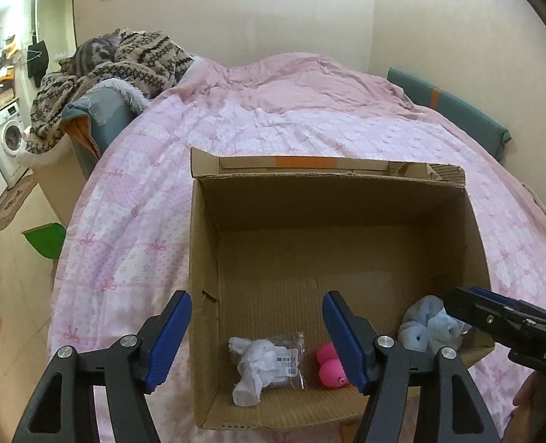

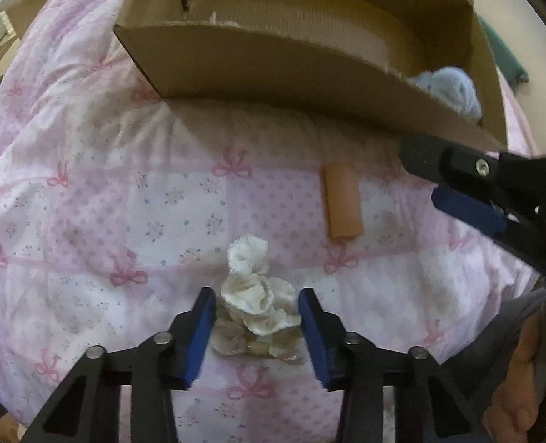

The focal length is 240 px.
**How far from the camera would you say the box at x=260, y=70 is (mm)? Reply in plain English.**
From the viewpoint of this photo, the box at x=260, y=70 is 107 mm away.

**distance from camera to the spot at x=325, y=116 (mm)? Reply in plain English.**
The distance from the camera to the spot at x=325, y=116 comes out to 168 mm.

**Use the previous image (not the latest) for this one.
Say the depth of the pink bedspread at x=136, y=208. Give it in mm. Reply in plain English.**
The range from the camera to the pink bedspread at x=136, y=208 is 321 mm.

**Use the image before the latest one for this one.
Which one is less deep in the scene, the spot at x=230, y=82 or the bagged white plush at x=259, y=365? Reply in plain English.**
Of the spot at x=230, y=82 and the bagged white plush at x=259, y=365, nearest the camera position is the bagged white plush at x=259, y=365.

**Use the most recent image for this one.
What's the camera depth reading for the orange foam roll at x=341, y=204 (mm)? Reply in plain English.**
The estimated depth of the orange foam roll at x=341, y=204 from the camera is 152 mm.

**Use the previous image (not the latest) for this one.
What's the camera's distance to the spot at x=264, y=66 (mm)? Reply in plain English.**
The spot at x=264, y=66 has a depth from the camera of 1167 mm.

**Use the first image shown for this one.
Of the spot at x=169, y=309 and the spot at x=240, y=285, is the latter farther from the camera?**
Yes.

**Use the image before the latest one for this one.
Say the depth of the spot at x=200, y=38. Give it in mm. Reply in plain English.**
The spot at x=200, y=38 lies at roughly 1087 mm from the camera.

